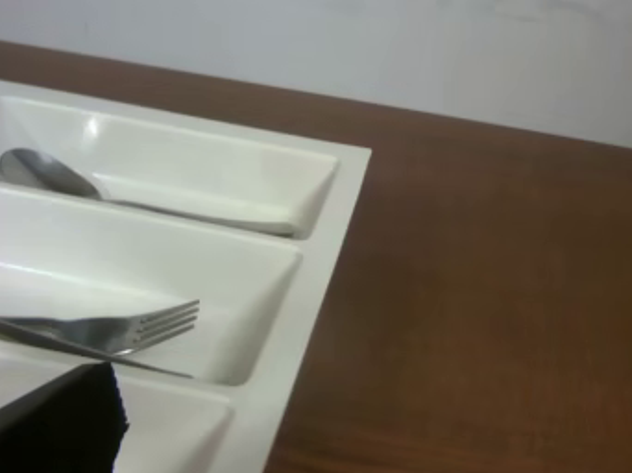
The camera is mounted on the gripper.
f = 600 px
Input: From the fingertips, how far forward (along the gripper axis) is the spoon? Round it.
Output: 0.29 meters
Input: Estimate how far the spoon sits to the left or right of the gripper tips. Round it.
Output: Left by 0.25 meters
